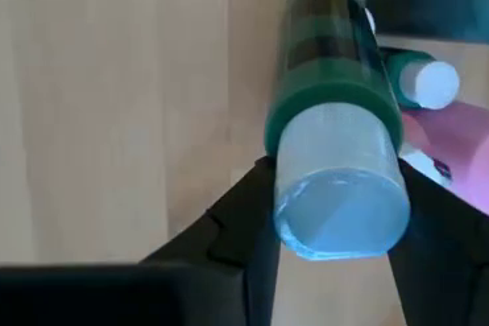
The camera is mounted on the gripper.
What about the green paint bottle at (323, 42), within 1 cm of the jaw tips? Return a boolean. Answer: false
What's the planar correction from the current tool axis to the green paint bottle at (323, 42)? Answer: left 0.3 cm / up 3.1 cm
